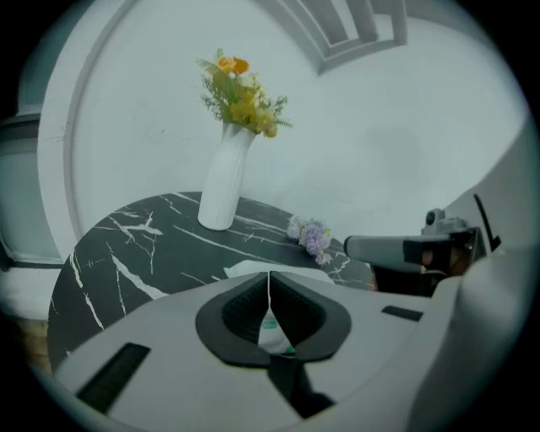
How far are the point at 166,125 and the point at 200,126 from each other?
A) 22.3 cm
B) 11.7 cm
B

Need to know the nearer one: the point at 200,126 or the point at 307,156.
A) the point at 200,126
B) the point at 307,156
A

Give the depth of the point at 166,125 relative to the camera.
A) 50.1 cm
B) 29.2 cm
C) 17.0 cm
B

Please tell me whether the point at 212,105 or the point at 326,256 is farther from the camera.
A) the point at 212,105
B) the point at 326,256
B

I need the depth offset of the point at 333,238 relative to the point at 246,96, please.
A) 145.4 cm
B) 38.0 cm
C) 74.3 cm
B

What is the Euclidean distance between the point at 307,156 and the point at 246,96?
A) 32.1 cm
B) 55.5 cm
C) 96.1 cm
B

